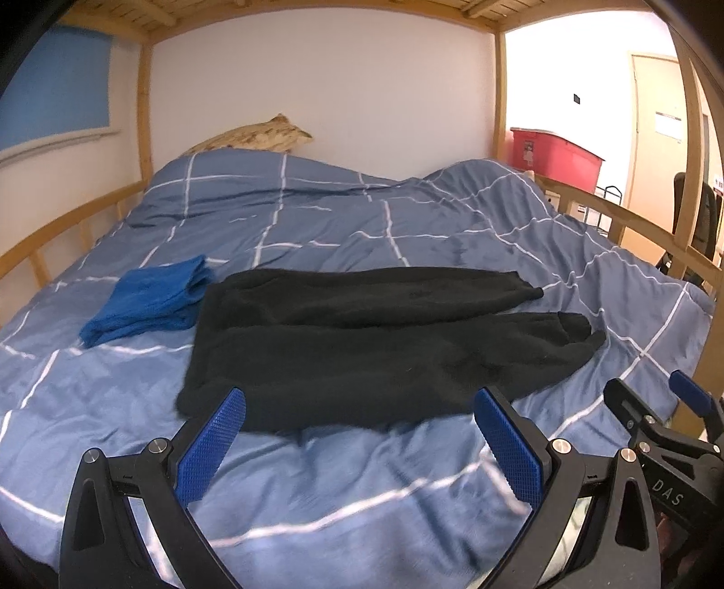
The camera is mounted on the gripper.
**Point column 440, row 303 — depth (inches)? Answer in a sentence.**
It's about 14.6 inches away.

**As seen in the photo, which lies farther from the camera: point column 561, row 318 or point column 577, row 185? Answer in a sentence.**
Point column 577, row 185 is further away.

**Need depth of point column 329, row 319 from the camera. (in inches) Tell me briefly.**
Around 13.5 inches.

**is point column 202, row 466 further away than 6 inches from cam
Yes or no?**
no

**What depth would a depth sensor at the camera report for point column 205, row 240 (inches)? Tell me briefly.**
About 23.7 inches from the camera.

